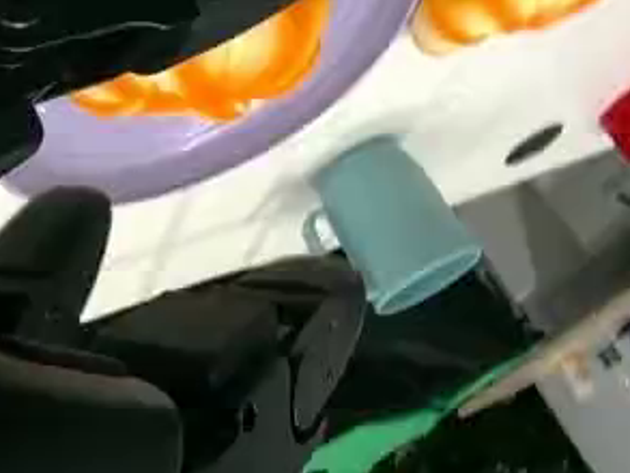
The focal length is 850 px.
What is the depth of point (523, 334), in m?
1.191
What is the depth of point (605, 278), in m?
1.916
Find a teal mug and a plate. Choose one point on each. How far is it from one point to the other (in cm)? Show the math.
Teal mug: pixel (398, 233), depth ~ 52.4 cm
Plate: pixel (130, 158), depth ~ 39.8 cm
Offset in the image plane ~ 16.1 cm
Depth offset = 52.4 - 39.8 = 12.6 cm
Distance = sqrt(offset in the image plane**2 + depth offset**2) = sqrt(16.1**2 + 12.6**2) = 20.4 cm
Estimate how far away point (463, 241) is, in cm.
52.3
